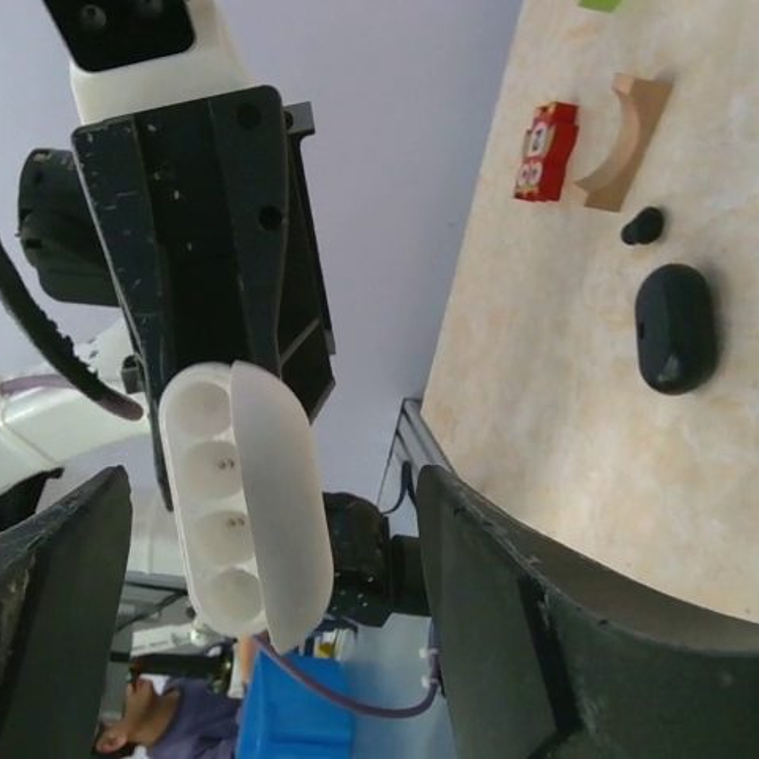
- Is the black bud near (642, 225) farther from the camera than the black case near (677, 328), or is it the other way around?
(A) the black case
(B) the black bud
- (B) the black bud
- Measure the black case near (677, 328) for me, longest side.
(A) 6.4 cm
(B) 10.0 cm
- (A) 6.4 cm
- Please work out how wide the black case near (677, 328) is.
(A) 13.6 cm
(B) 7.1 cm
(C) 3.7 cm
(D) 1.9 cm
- (C) 3.7 cm
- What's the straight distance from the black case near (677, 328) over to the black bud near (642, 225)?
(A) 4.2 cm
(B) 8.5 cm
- (B) 8.5 cm
